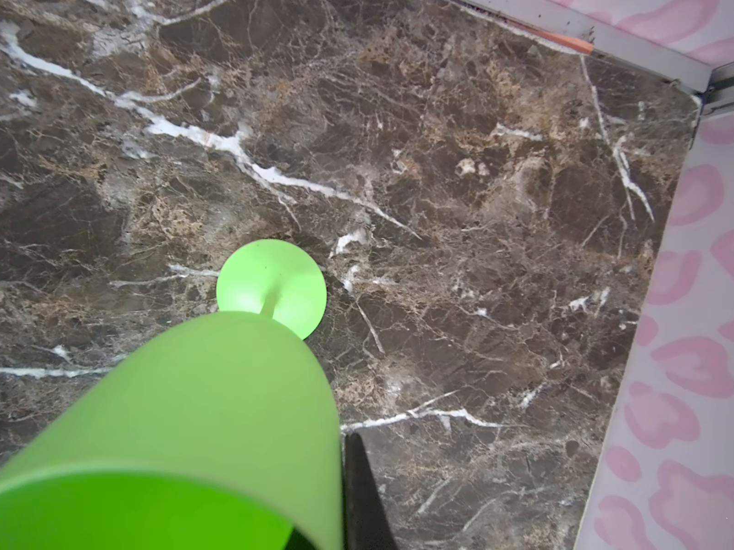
Question: Looking at this photo, what's the depth of the point at 352,239 in cm? Round it. Digits only.
Answer: 23

Question: Estimate the distance between the camera and the point at 138,48. (Unit: cm) Round it. Digits only.
Answer: 17

Question: the point at 575,389 vs the point at 439,163, which is further away
Answer: point at 575,389

Question: How long would a straight line from the point at 352,239 to the point at 138,48 be in cm? Round it. Digits only.
Answer: 17

Question: Taking 30cm as the threshold, is the point at 74,376 beyond it from the camera?
Answer: No

